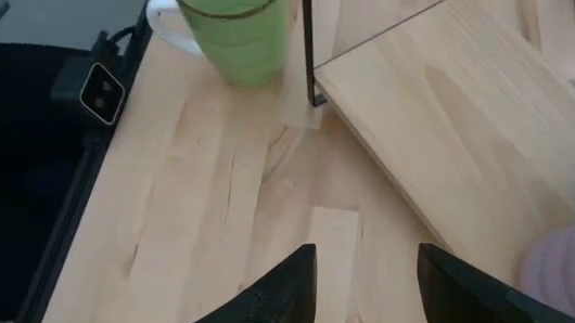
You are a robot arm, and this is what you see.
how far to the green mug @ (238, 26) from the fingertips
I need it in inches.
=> Around 9 inches, I'd say.
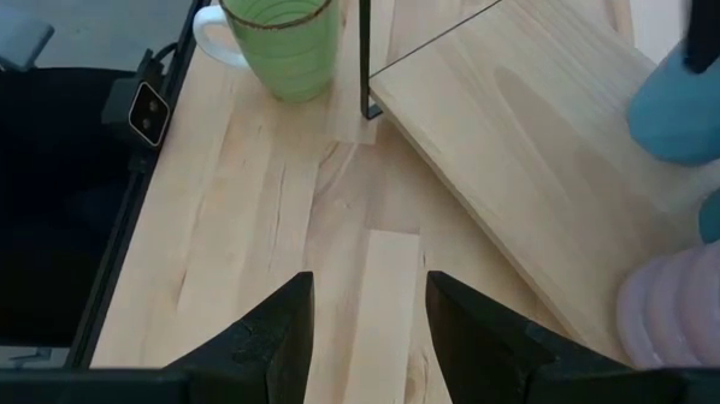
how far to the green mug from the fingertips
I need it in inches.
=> Around 9 inches, I'd say.
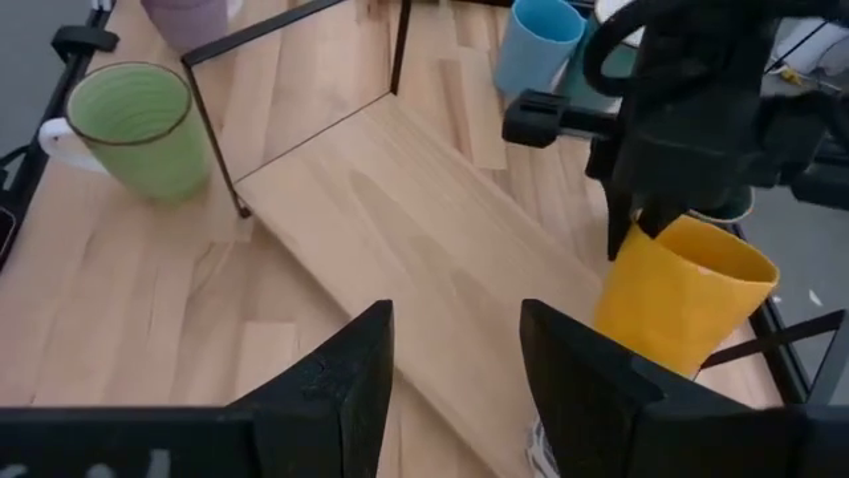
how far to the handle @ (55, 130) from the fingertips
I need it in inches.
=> Around 15 inches, I'd say.
